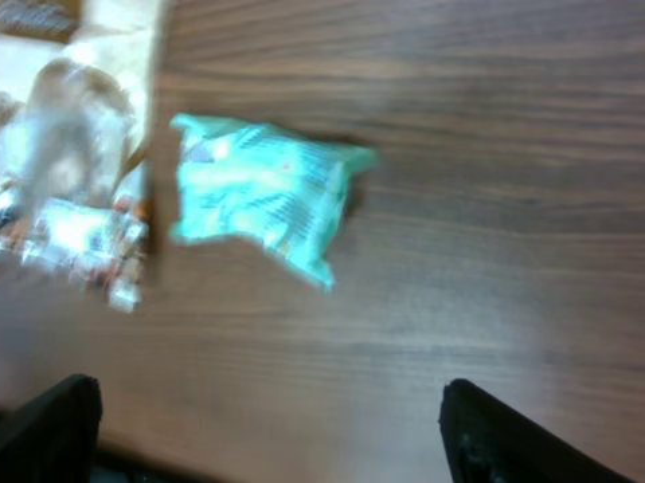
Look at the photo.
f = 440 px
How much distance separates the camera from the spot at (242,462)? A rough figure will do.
0.38m.
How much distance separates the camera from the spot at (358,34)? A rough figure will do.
0.22m.
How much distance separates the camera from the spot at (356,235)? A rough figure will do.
0.27m.
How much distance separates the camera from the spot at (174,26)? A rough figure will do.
0.25m.
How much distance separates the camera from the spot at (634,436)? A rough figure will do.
0.27m.
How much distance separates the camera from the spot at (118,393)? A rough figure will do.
0.40m.
